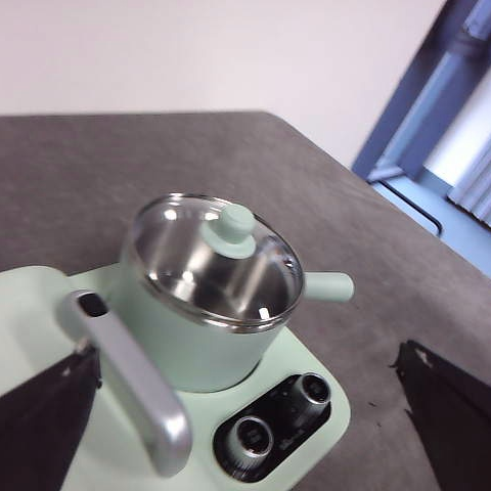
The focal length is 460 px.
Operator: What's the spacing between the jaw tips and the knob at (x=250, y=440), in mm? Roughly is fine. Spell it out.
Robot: Two hundred sixty-three millimetres.
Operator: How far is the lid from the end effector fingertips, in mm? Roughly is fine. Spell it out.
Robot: Two hundred forty-eight millimetres.
